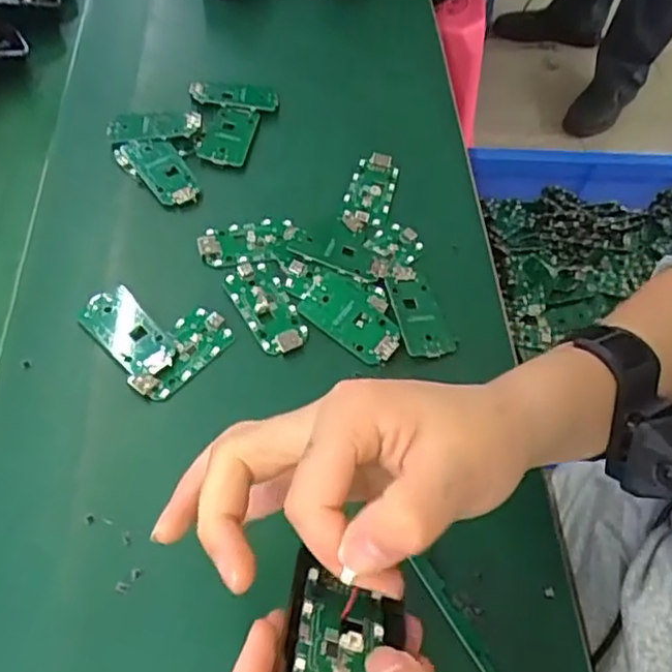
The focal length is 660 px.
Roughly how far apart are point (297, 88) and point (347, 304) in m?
0.21

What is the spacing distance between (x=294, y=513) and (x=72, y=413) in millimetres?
179

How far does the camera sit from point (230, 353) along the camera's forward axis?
0.39m

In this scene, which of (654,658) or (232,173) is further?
(232,173)

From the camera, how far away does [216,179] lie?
451 millimetres

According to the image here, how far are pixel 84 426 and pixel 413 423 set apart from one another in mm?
198

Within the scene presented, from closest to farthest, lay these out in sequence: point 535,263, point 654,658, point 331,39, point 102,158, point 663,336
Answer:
point 654,658, point 663,336, point 102,158, point 331,39, point 535,263

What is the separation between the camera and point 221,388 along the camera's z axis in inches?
14.71

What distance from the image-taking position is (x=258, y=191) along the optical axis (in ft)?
1.47

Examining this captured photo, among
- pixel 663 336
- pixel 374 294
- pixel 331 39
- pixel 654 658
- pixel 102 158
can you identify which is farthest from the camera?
pixel 331 39

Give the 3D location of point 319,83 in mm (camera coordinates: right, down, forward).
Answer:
(-13, -202, 524)

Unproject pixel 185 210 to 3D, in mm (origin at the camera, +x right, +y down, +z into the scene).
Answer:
(-98, -82, 434)

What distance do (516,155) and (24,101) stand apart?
1.937 feet

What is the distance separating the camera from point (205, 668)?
0.31m

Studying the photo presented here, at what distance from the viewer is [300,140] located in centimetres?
49.4

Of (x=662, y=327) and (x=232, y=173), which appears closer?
(x=662, y=327)

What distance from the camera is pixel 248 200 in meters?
0.44

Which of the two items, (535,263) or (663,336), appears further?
(535,263)

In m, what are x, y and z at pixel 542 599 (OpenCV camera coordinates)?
(0.102, 0.130, 0.330)

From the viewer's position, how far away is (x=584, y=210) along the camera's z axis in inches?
35.62

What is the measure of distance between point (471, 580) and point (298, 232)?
22.7cm

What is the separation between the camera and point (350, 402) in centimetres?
24.9
